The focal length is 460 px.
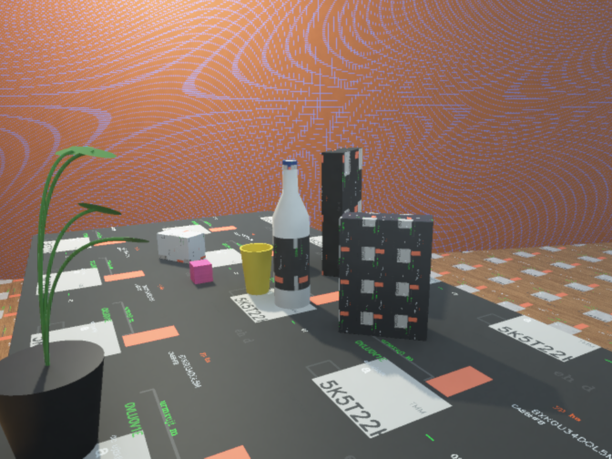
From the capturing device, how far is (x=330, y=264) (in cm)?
113.8

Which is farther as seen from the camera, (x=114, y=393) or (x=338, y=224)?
(x=338, y=224)

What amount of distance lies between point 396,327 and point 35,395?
55.3 cm

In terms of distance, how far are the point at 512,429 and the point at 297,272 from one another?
1.577 ft

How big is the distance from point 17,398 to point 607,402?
72.5 centimetres

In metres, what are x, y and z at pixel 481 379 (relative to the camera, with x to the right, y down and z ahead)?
(0.262, 0.224, 0.686)

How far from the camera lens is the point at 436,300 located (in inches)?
38.90

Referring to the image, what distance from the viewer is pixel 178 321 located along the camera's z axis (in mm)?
899

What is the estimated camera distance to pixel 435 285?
1.075 m

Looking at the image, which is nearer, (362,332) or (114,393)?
(114,393)

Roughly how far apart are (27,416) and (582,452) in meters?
0.617

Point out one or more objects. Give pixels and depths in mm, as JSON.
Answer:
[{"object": "box", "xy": [338, 199], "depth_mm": 1094}, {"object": "cup", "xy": [257, 267], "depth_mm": 1004}]

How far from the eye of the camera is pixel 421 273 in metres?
0.780

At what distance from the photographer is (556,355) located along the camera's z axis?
751mm

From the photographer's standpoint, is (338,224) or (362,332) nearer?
(362,332)

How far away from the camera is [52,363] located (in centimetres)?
53.0

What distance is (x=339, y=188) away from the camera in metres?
1.087

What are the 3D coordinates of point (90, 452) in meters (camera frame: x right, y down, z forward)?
(-0.253, 0.262, 0.545)
